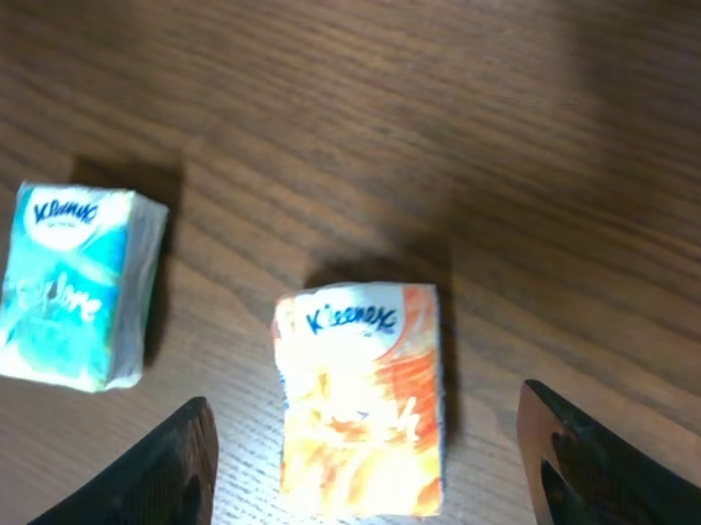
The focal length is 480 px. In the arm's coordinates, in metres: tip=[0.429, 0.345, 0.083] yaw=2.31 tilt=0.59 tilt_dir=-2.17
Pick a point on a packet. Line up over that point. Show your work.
Packet: at (357, 330)
Going straight down, the gripper lands at: (381, 396)
Error right in the picture ~ -0.008 m
Error up in the picture ~ 0.021 m
Picture right, in the arm's axes = (cos(yaw), sin(yaw)) = (cos(2.31), sin(2.31)) = (-0.674, 0.739)
Picture up, in the arm's axes = (-sin(yaw), cos(yaw)) = (-0.739, -0.674)
Move = error right * picture right + error up * picture up = -0.008 * (-0.674, 0.739) + 0.021 * (-0.739, -0.674) = (-0.010, -0.020) m
New position = tip + move = (0.429, 0.345) + (-0.010, -0.020) = (0.419, 0.325) m
Length of the move = sqrt((-0.010)**2 + (-0.020)**2) = 0.022 m
Lined up to begin with (within 0.02 m)? 0.022 >= 0.02, so no
